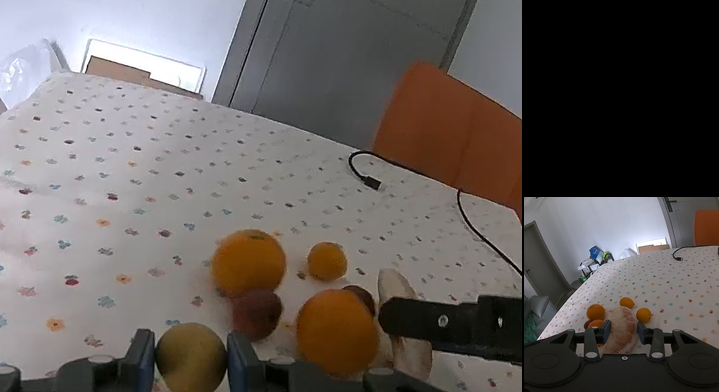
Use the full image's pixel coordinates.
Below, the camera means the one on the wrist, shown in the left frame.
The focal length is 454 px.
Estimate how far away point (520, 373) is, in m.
0.255
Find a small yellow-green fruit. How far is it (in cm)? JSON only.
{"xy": [191, 361], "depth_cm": 13.1}
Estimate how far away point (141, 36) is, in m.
1.584
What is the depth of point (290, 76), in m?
1.650
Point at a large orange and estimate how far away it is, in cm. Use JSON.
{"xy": [338, 333], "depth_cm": 19.5}
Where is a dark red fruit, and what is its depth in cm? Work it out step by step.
Location: (257, 312)
Endpoints: (231, 320), (282, 311)
Apparent span = sqrt((282 - 231)^2 + (320 - 311)^2) = 52 px
True span ≈ 2.5 cm
Distance = focal length * true span / apparent span = 454 * 2.5 / 52 = 21.8 cm
